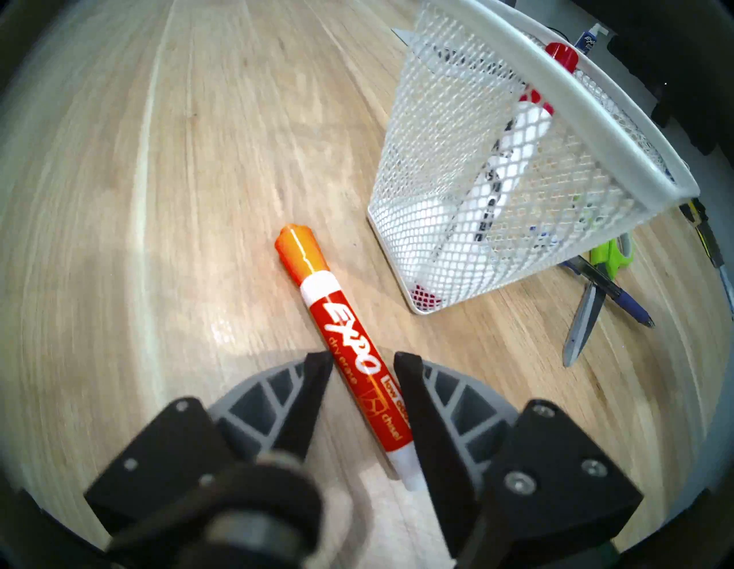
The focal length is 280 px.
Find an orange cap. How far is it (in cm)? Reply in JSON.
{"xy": [296, 245], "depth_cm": 12.4}
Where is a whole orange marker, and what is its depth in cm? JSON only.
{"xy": [373, 386], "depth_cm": 10.7}
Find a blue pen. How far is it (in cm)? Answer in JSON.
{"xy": [579, 265], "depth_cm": 18.6}
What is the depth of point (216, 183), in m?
0.141
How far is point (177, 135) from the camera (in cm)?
14.7
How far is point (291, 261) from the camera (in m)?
0.123
